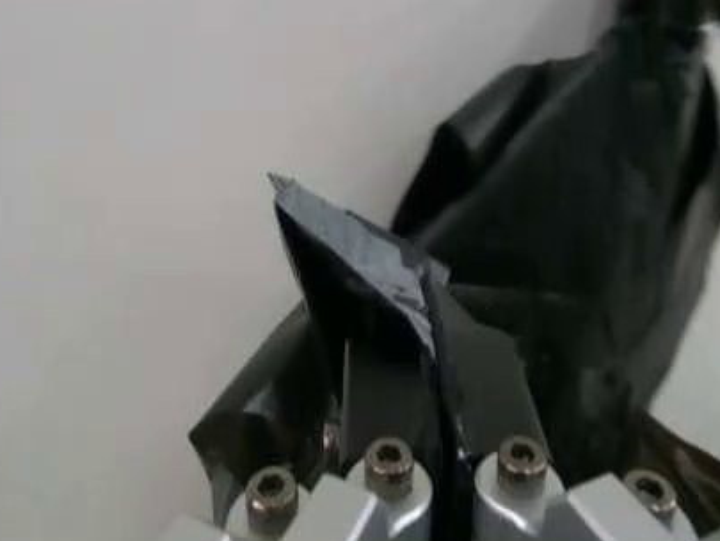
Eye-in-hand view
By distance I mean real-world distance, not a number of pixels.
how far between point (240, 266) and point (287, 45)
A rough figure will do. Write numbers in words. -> Nine centimetres
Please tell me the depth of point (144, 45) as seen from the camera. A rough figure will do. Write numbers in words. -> Twenty-six centimetres
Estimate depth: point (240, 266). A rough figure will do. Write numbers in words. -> Thirty centimetres
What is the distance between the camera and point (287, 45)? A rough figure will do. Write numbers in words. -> Twenty-seven centimetres
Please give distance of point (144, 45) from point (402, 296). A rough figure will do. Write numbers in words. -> Eighteen centimetres
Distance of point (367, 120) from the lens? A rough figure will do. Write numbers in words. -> Thirty centimetres
